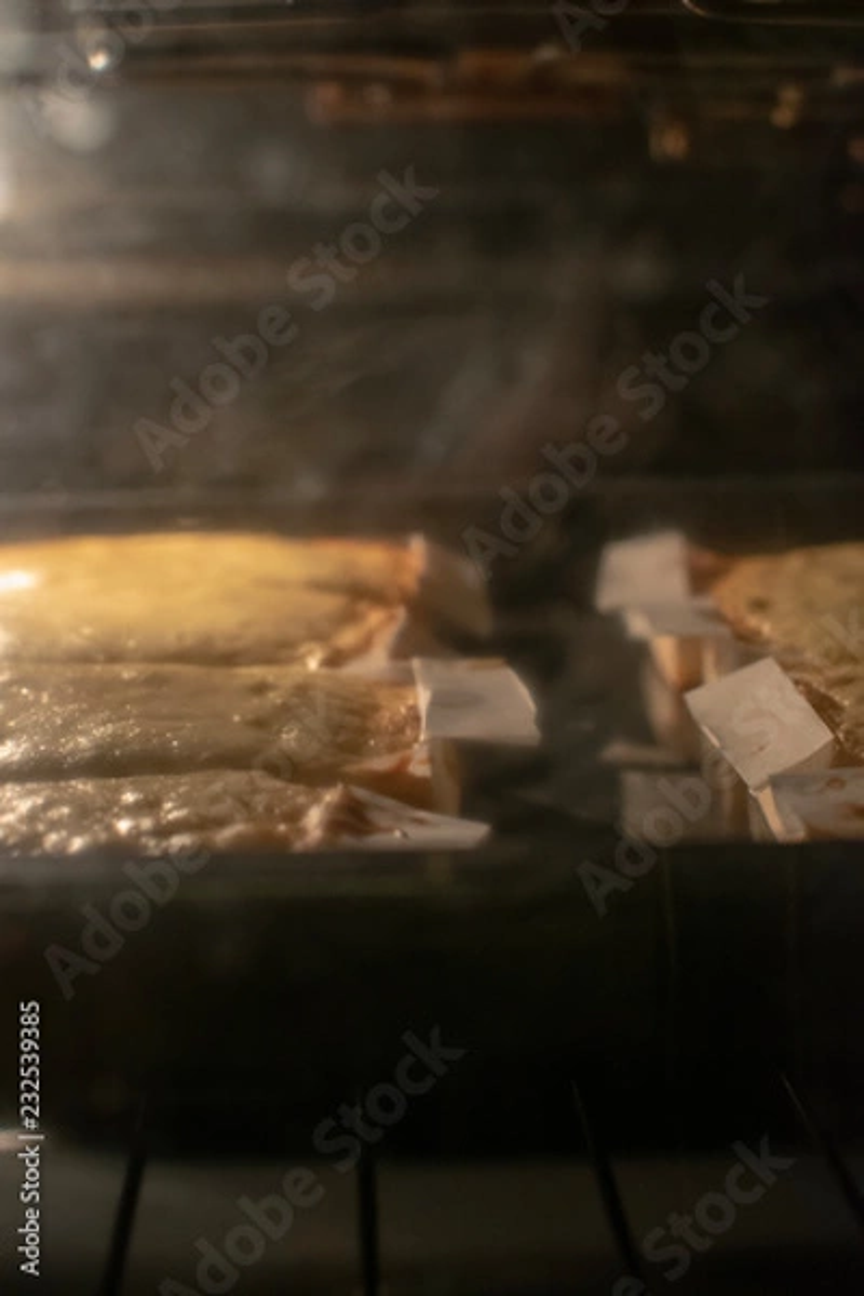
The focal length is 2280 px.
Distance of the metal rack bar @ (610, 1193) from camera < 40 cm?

no

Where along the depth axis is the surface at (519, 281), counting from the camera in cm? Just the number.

106.7

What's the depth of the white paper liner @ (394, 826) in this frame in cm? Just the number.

82.4

